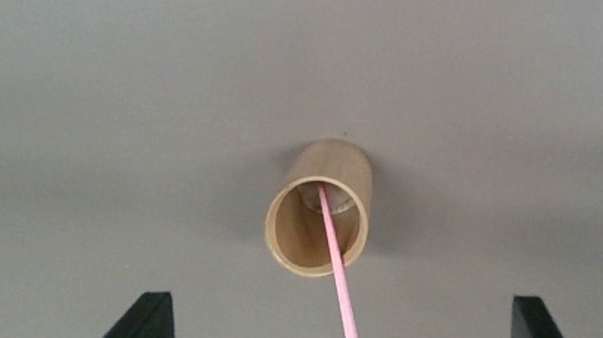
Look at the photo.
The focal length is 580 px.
Q: Give the along-axis distance from the fingertip plane to the tan-brown cup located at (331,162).
A: 31.5 centimetres
Q: To center the gripper on the tan-brown cup, go left or right?
A: left
